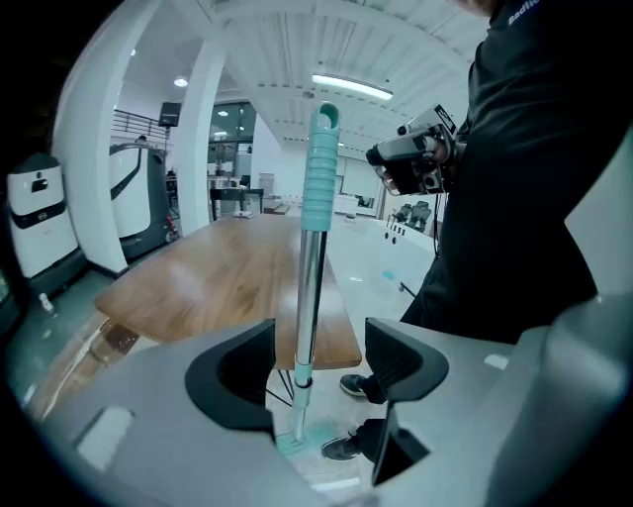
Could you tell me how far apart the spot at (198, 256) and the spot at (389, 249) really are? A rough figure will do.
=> 2.27 metres
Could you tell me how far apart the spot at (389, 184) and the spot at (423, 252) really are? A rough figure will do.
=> 1.77 metres
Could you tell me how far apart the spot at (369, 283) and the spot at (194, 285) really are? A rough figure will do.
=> 2.06 metres
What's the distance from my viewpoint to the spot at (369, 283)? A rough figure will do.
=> 2.03 metres
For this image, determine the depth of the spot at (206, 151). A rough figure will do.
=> 1.17 metres
